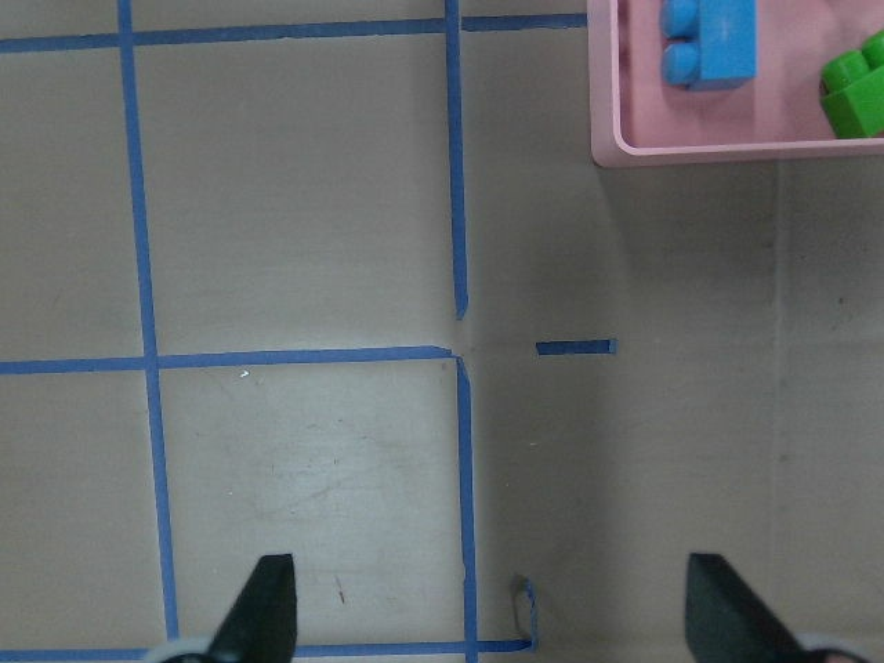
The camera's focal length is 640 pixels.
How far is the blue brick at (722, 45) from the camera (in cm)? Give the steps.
True span ≈ 5.5 cm
Edge pixels: (670, 45), (756, 45)
Span in the image = 756 − 670 = 86 px
Distance = focal length × true span ÷ span in the image = 640 × 5.5 ÷ 86 = 40.9 cm
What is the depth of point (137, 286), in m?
0.490
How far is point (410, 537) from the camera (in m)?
0.506
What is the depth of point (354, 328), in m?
0.491
